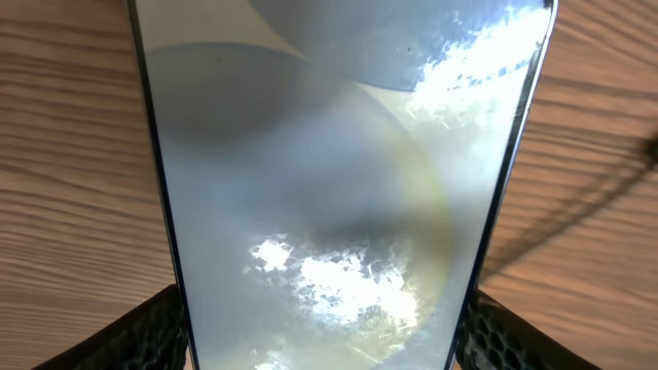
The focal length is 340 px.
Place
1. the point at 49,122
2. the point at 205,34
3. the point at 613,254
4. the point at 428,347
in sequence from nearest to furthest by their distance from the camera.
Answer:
the point at 205,34 < the point at 428,347 < the point at 49,122 < the point at 613,254

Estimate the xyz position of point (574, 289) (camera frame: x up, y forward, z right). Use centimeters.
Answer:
(-6.9, 22.0, 16.2)

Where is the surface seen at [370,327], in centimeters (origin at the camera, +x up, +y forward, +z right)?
(-3.7, 8.7, 1.1)

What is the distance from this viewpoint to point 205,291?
8.3cm

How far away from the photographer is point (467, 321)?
0.089 meters

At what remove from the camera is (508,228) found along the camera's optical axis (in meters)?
0.188

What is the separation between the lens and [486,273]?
202 mm

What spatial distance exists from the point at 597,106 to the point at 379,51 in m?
0.154

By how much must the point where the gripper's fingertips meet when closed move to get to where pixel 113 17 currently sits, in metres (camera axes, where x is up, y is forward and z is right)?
(0.094, 0.023, -0.077)

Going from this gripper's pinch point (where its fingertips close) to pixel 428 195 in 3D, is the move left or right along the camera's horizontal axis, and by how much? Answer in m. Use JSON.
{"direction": "right", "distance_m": 0.023}

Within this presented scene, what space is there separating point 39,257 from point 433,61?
19.5cm

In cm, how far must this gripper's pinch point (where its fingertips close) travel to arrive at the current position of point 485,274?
14.5

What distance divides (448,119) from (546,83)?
11.6 cm

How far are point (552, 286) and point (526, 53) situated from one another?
20.7cm

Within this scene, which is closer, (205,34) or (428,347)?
(205,34)

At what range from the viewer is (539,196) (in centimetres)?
18.0

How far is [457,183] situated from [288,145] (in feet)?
0.123

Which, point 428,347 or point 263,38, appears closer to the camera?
point 263,38

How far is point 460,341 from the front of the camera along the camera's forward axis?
0.090 meters

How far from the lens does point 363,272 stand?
0.081 metres

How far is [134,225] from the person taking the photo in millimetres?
158

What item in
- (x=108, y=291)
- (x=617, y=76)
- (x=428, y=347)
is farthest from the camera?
(x=108, y=291)

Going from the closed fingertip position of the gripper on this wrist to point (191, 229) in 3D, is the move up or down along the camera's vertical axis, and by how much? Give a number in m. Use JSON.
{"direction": "up", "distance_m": 0.024}

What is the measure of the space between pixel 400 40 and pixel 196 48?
1.52 inches

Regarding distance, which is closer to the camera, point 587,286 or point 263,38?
point 263,38

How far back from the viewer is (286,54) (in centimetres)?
6.3

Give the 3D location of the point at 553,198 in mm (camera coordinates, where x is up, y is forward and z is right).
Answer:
(-7, 182, 123)
